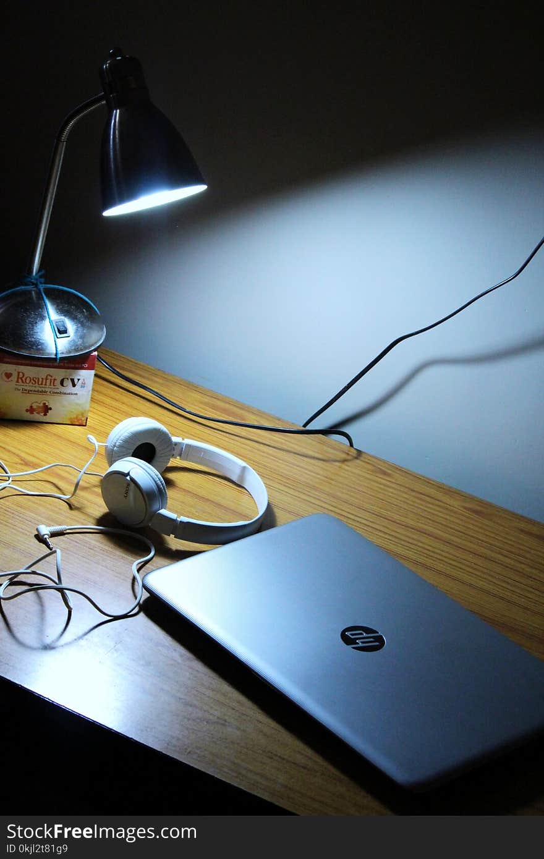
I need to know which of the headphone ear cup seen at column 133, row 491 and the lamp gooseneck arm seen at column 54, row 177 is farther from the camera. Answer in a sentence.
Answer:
The lamp gooseneck arm is farther.
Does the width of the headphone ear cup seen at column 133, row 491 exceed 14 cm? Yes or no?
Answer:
No.
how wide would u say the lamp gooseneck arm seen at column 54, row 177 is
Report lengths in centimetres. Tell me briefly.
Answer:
Best guess: 1.2 cm.
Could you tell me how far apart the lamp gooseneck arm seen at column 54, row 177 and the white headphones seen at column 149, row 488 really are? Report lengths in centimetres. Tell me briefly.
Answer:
Around 42.2 cm, point to point.
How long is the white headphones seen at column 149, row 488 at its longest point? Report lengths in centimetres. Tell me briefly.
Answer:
17.4 cm.
